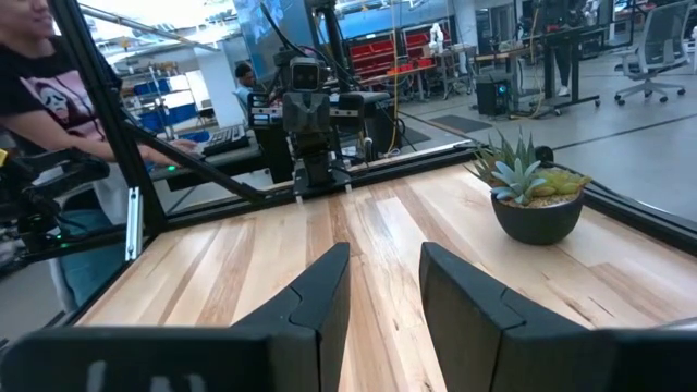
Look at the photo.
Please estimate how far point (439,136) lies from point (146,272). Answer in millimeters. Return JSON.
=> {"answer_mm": 3415}
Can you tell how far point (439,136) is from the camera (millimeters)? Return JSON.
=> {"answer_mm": 3670}
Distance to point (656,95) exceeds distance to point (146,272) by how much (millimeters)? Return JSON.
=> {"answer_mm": 3287}
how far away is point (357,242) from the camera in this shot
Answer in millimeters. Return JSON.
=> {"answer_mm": 538}
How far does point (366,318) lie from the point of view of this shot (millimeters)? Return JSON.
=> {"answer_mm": 372}
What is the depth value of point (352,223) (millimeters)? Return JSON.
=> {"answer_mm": 602}
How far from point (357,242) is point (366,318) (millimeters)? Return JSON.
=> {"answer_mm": 177}
